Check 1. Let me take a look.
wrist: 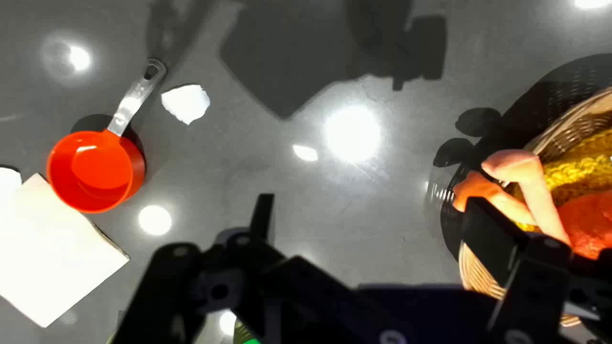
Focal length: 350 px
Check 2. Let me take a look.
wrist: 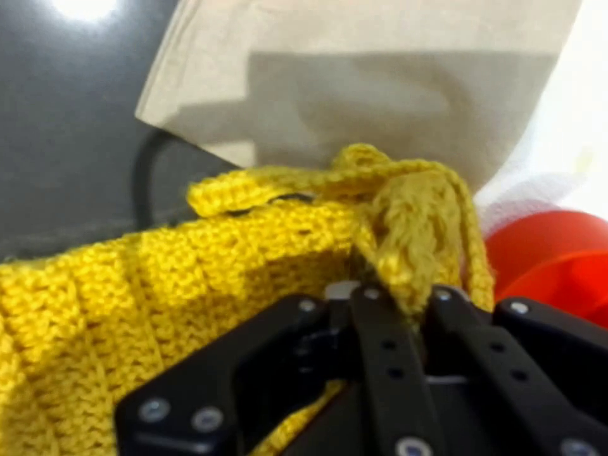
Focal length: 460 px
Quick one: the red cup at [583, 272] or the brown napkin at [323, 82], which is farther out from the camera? The red cup is further.
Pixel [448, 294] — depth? Depth: 12.9 cm.
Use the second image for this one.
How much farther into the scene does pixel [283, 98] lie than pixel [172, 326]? I'd say 3.0 cm.
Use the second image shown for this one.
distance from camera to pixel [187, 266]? 15.7 cm from the camera.
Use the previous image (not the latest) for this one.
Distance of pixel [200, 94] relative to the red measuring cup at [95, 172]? Roughly 14.2 cm.
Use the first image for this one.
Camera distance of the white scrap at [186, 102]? It's about 32.9 cm away.
